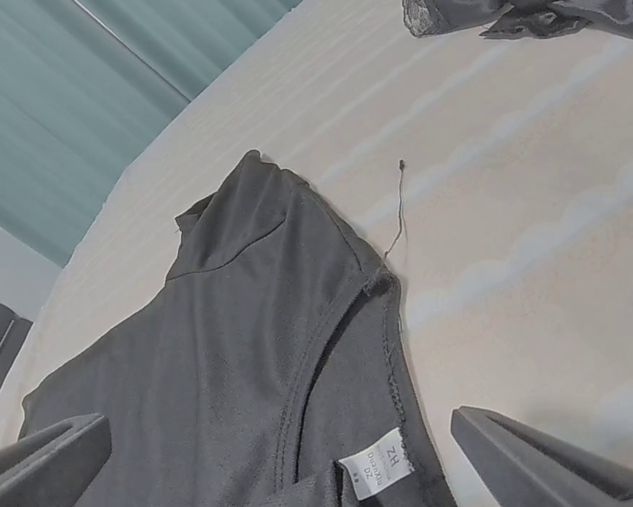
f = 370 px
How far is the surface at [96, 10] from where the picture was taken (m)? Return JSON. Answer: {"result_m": 1.231}
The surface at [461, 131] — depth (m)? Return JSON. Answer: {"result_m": 0.225}
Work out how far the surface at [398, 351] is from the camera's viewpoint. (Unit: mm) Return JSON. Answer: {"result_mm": 167}
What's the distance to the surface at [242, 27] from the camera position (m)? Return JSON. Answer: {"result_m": 1.372}
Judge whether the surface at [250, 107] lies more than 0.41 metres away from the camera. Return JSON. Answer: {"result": true}
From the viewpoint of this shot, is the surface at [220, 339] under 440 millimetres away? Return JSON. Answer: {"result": true}
